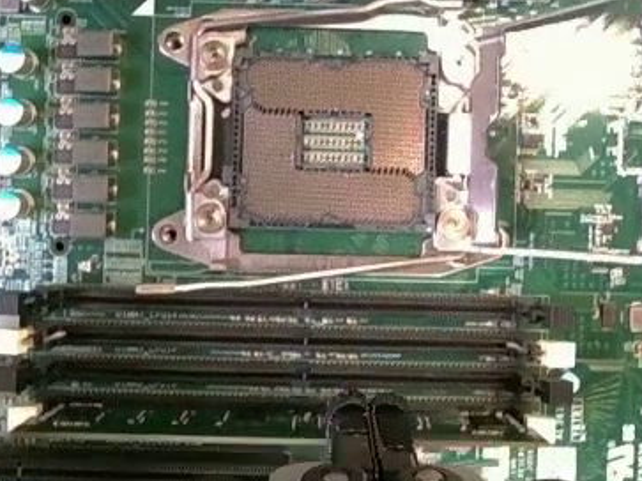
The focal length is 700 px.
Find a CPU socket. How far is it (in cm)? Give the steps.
Position in the image: (326, 152)
Edge pixels: (233, 139), (434, 143)
Size in pixels = √((434 − 233)² + (143 − 139)²) = 201 px
Actual size ≈ 5.8 cm
Depth = focal length × actual size ÷ size in pixels = 700 × 5.8 ÷ 201 = 20.2 cm
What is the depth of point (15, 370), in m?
0.18
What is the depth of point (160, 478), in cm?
19.7
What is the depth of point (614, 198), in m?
0.20
